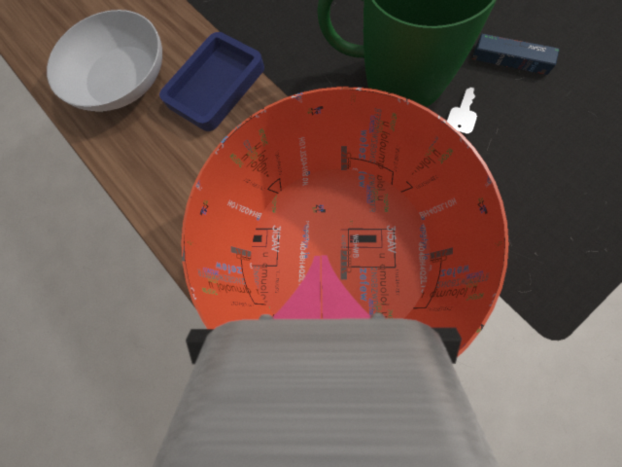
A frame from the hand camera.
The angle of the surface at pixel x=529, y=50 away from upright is 90 degrees.
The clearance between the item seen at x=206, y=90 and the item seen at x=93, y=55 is 1 centimeter.
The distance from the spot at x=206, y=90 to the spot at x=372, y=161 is 18 centimeters.
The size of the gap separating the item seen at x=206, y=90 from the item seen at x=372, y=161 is 8 centimeters.
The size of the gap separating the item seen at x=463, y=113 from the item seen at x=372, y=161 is 6 centimeters.
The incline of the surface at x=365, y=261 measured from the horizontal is 0 degrees.
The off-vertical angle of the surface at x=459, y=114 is 89 degrees.
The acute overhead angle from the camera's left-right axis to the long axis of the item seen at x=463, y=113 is 67 degrees.
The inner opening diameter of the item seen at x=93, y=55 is 11 centimeters.
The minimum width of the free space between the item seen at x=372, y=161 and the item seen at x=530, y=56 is 13 centimeters.
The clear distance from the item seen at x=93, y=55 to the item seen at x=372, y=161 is 14 centimeters.
